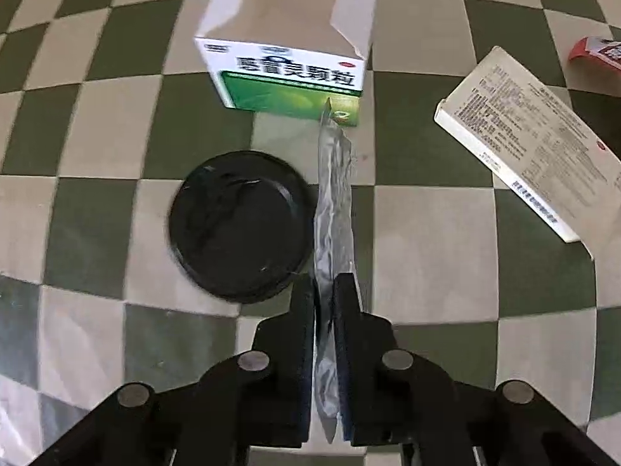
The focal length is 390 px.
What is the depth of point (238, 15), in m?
0.181
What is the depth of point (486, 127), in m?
0.227
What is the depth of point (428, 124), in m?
0.239
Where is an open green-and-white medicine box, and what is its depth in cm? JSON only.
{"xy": [289, 31], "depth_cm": 17.6}
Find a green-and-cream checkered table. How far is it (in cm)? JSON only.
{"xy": [77, 158], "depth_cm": 24.2}
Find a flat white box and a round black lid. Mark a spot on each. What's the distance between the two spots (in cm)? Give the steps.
Flat white box: at (533, 145), depth ≈ 22.6 cm
Round black lid: at (240, 225), depth ≈ 21.3 cm
Offset in the image plane ≈ 19.0 cm
Depth offset = 22.6 - 21.3 = 1.3 cm
Distance = √(offset in the image plane² + depth offset²) = √(19.0² + 1.3²) = 19.0 cm
